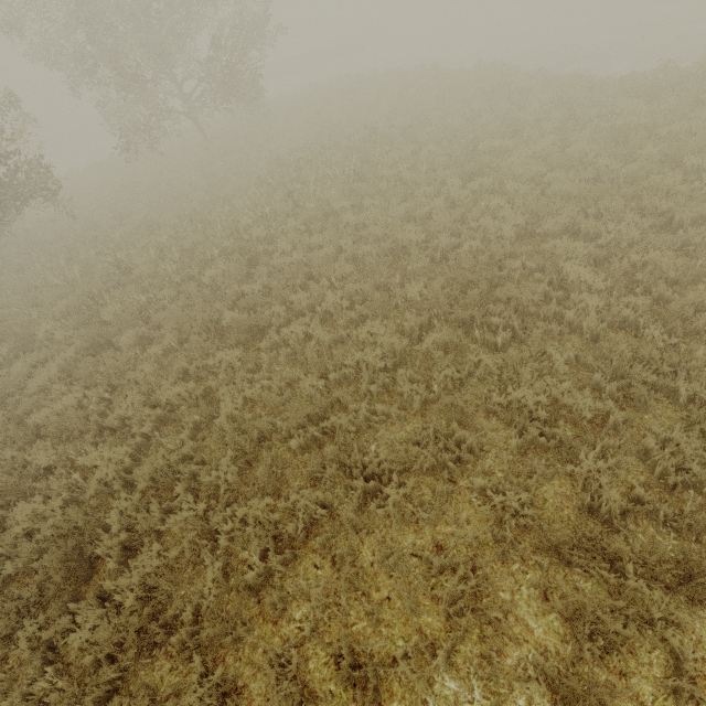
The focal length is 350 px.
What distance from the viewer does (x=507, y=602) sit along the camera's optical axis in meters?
3.24

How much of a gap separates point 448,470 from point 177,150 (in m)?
27.5

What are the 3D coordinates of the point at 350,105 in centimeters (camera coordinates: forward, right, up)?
(1886, -15, 1323)

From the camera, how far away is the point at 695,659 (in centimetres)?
294

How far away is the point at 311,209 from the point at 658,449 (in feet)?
31.6

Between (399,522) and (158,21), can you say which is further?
(158,21)

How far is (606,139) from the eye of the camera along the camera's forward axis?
8938 millimetres

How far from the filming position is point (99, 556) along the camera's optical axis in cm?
491

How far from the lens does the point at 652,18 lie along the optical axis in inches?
754

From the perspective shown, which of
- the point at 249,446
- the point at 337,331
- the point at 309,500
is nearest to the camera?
the point at 309,500

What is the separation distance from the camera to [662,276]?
219 inches

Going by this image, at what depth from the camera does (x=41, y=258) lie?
13570 mm

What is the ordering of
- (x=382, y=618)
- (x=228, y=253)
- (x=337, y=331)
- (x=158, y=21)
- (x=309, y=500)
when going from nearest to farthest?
(x=382, y=618)
(x=309, y=500)
(x=337, y=331)
(x=228, y=253)
(x=158, y=21)

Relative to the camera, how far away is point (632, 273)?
18.0 ft

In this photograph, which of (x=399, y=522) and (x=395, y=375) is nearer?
(x=399, y=522)

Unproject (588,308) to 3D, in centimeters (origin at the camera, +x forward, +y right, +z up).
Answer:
(533, 355, 67)

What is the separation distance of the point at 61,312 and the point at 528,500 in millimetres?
12592

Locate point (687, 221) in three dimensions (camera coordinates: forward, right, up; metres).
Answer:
(6.27, 5.95, 2.34)

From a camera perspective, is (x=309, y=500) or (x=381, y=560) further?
(x=309, y=500)

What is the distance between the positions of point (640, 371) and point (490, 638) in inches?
154

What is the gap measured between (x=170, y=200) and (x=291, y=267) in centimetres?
1144

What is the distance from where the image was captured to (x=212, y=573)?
3910mm
